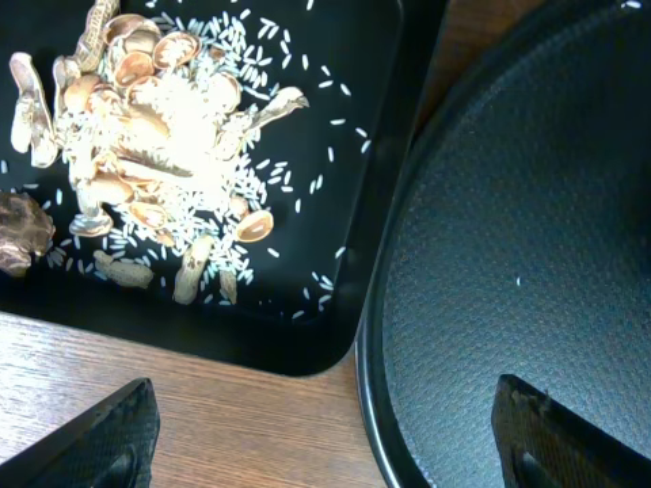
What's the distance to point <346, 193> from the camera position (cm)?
21.5 cm

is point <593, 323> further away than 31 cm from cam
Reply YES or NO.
NO

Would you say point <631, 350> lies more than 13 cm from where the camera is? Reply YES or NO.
YES

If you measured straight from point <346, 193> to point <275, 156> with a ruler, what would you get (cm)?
3.8 cm

